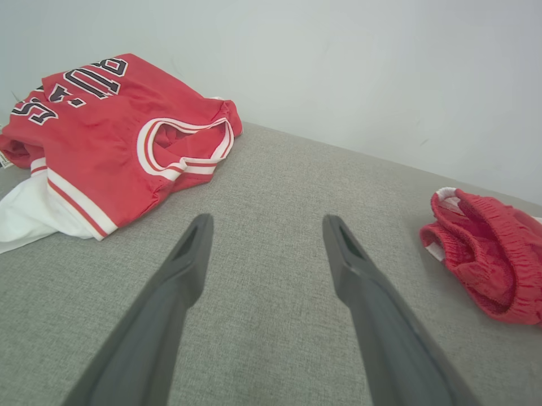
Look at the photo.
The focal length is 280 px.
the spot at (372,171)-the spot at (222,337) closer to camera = The spot at (222,337)
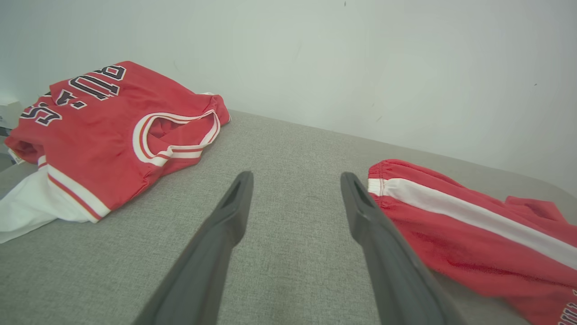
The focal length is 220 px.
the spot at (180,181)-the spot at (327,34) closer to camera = The spot at (180,181)
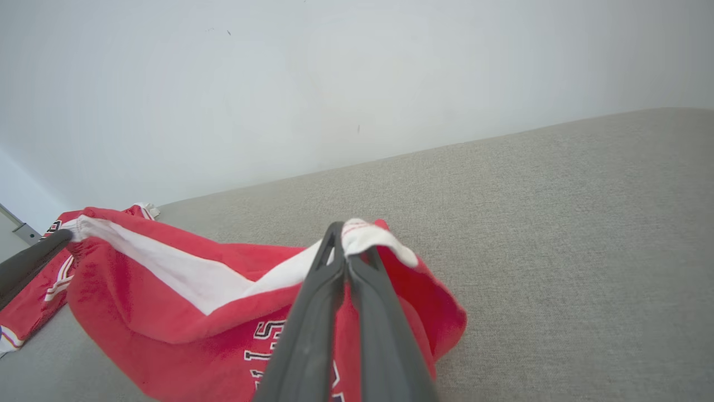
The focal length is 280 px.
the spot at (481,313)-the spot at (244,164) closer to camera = The spot at (481,313)
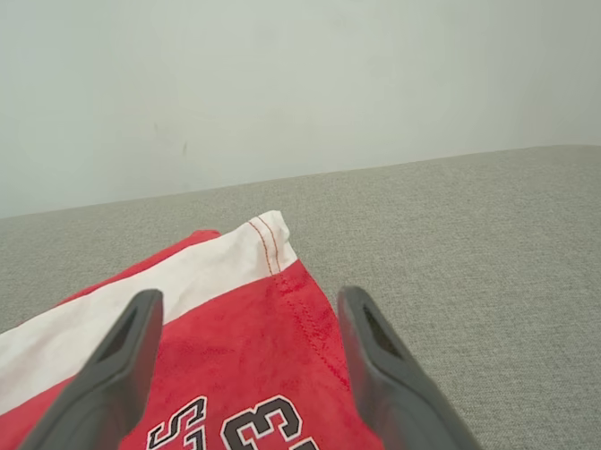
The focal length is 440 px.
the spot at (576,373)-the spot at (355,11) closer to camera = The spot at (576,373)
